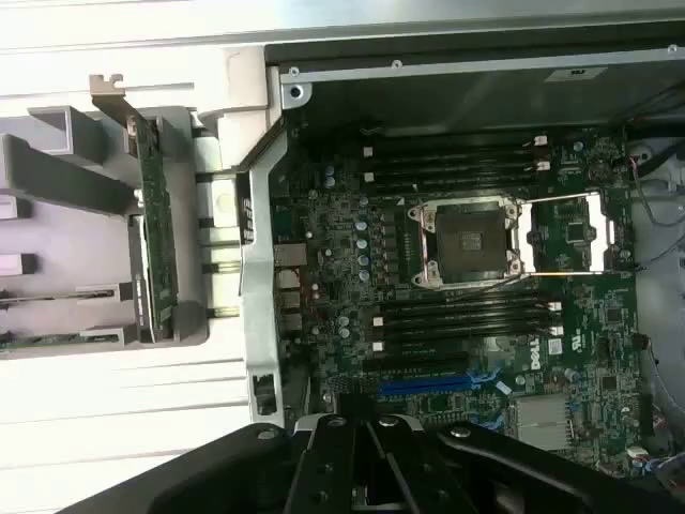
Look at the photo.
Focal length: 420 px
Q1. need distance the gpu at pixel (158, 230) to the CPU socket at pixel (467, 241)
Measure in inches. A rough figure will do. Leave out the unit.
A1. 10

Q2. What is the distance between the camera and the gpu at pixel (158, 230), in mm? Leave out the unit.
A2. 307

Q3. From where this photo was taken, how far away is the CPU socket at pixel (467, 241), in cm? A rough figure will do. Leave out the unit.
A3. 35

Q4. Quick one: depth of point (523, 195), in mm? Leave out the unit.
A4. 355

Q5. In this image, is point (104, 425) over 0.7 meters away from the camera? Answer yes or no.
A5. No.

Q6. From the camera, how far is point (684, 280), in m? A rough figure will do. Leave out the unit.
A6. 0.36

